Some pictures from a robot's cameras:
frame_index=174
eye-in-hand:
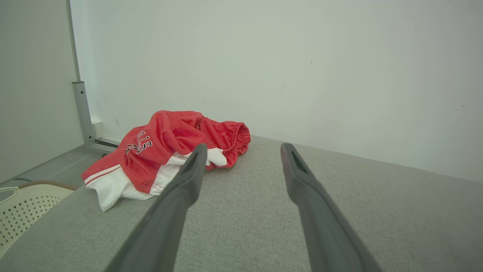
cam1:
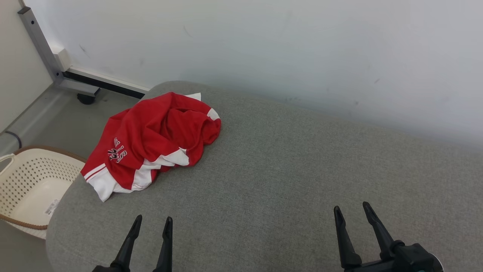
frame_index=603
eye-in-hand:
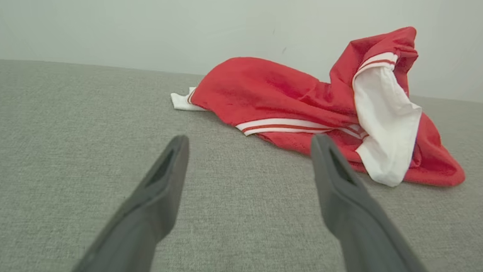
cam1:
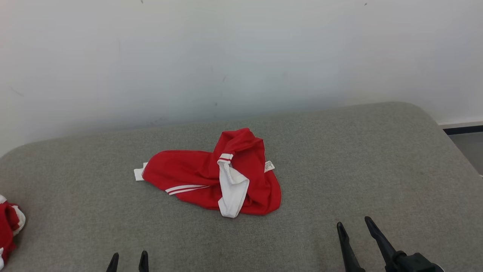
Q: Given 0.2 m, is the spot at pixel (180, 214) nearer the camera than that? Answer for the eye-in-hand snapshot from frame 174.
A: yes
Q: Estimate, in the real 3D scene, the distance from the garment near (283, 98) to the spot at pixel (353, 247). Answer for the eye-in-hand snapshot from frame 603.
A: I'd say 0.24 m.
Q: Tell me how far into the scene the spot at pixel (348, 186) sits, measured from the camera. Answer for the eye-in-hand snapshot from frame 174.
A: I'd estimate 0.34 m.
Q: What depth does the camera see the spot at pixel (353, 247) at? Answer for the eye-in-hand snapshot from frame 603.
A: The spot at pixel (353, 247) sits about 0.07 m away.
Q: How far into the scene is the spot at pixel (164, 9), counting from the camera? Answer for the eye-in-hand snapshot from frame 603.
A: About 0.59 m from the camera.
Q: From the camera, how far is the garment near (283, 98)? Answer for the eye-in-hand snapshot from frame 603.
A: Maybe 0.30 m.
